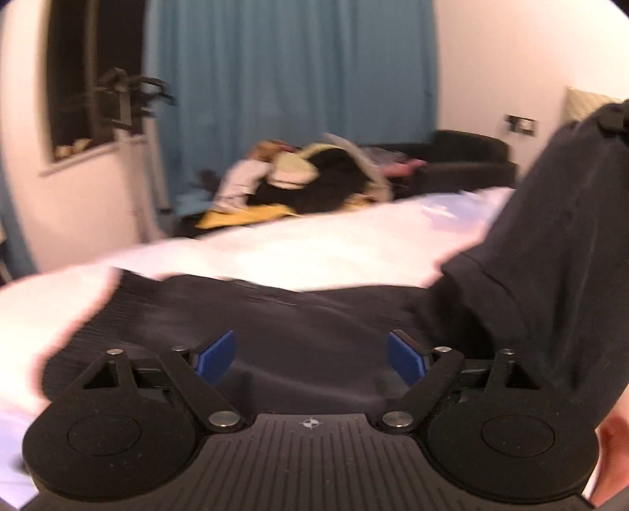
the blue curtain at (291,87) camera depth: 1.3 m.
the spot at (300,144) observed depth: 1.5 m.
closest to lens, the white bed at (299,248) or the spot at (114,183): The white bed at (299,248).
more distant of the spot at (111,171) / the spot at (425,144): The spot at (425,144).
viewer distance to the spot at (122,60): 1.0 m.
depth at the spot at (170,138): 1.2 m.
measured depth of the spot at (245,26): 1.1 m.
